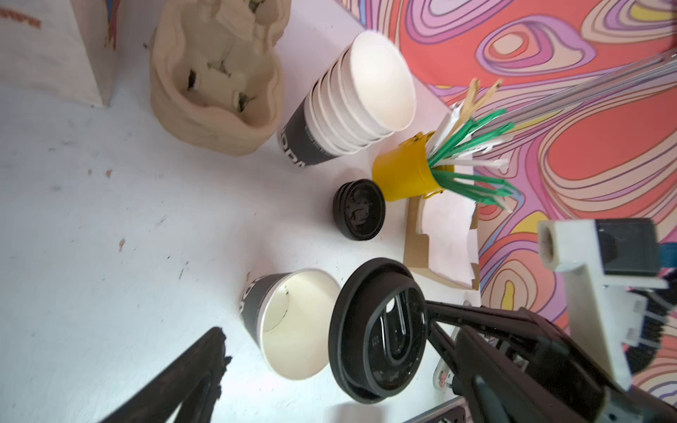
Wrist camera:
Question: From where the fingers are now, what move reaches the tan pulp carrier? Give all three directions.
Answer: 0.126 m left, then 0.082 m up, then 0.207 m forward

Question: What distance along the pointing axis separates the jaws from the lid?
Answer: about 0.038 m

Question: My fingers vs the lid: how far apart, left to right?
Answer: 0.024 m right

